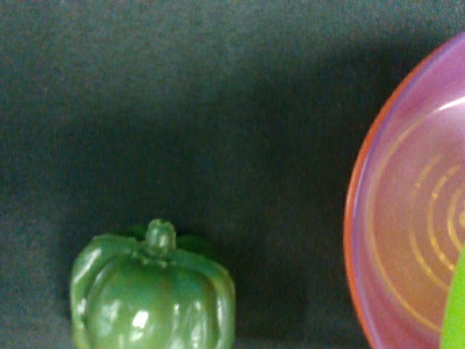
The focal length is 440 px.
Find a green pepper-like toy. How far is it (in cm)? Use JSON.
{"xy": [149, 294], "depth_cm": 12.1}
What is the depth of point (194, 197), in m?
0.163
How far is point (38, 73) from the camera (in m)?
0.163
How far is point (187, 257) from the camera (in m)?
0.130
